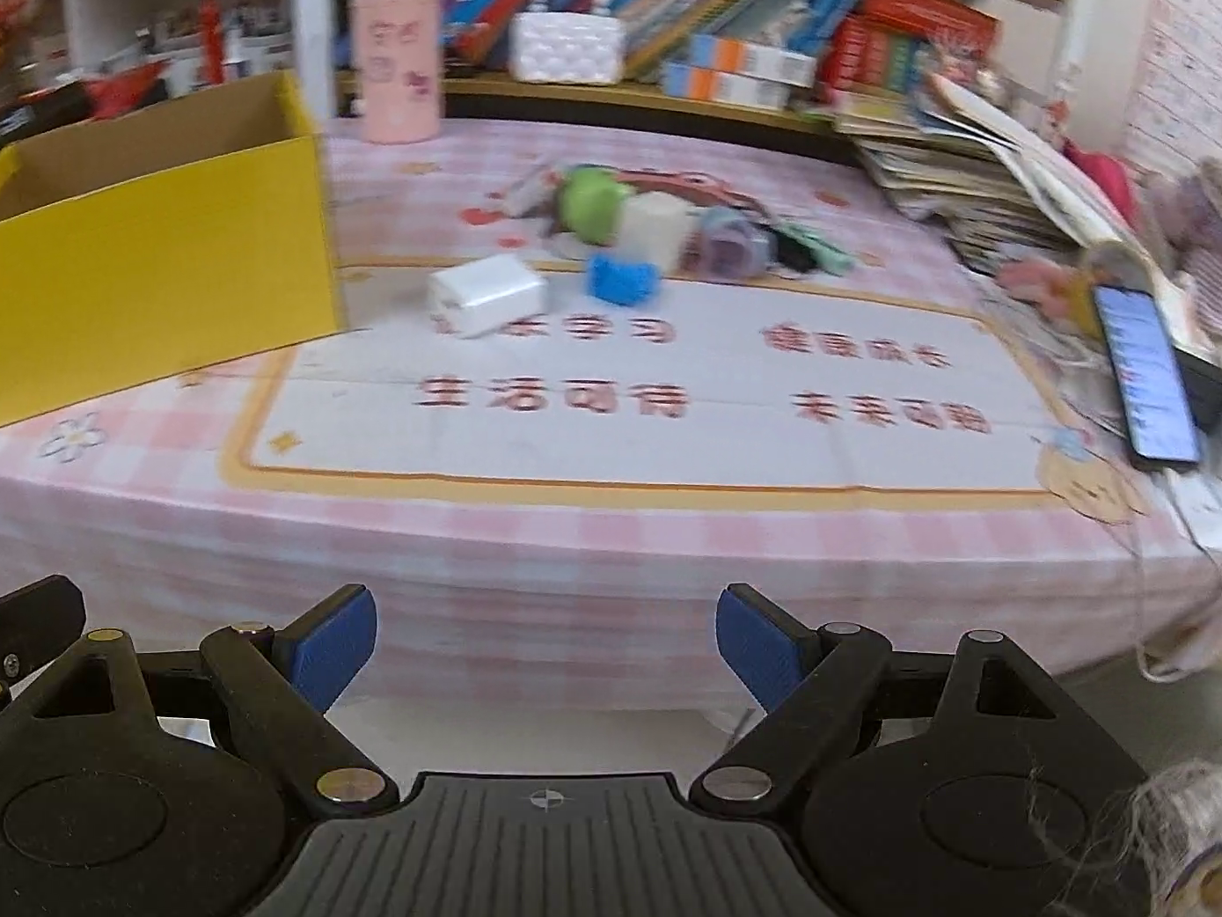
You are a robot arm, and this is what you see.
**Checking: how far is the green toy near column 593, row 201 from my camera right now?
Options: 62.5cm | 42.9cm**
42.9cm

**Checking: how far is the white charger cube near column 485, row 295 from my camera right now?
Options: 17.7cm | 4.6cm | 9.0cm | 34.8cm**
34.8cm

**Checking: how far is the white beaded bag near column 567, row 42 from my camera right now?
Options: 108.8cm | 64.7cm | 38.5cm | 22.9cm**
64.7cm

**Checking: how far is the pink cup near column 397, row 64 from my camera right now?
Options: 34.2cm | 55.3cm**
55.3cm

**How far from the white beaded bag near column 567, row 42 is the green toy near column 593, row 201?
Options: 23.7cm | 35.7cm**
35.7cm

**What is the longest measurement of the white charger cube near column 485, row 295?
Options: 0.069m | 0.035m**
0.069m

